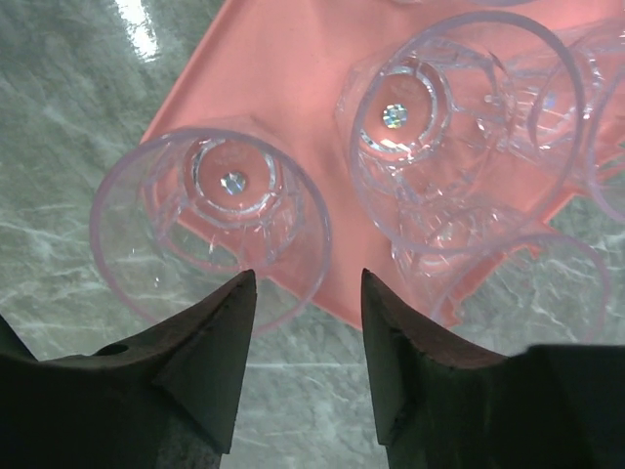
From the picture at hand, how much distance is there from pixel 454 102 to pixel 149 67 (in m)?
0.16

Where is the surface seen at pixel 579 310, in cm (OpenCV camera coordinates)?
(20.4, 6.1, 29.8)

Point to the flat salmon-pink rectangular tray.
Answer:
(284, 88)

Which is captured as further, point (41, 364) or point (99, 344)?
point (99, 344)

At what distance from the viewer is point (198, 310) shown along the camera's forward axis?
0.334 feet

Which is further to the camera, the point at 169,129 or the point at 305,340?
the point at 305,340

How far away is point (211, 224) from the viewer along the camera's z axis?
233mm

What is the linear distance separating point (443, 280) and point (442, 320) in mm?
39

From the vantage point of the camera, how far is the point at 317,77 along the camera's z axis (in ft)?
0.66

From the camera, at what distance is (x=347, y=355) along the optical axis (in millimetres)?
290

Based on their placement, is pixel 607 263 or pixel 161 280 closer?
pixel 161 280

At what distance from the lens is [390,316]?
9.7cm

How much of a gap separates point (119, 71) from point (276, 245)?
0.13m

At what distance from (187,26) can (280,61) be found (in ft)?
0.15

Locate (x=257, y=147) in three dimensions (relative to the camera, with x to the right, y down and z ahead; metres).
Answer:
(-0.034, -0.046, 0.207)

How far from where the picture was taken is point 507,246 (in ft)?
0.85

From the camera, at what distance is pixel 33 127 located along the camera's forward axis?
0.645ft

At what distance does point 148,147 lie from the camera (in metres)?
0.20
